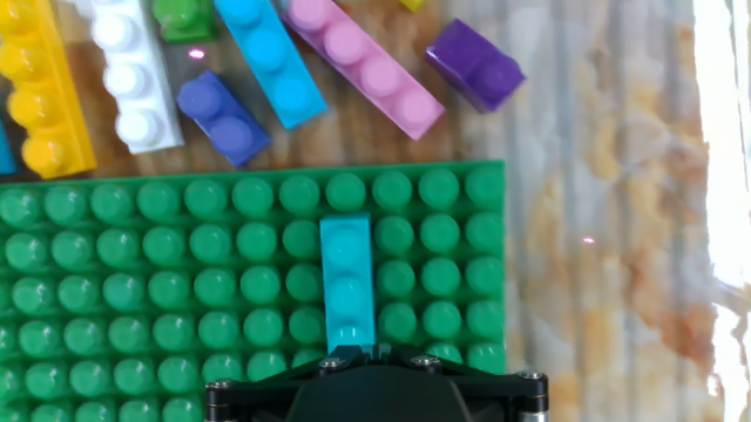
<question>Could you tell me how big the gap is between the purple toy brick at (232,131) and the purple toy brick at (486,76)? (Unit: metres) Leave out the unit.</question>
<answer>0.122</answer>
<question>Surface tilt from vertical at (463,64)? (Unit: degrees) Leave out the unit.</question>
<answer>61</answer>
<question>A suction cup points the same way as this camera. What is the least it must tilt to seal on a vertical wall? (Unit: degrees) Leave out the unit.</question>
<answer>82</answer>
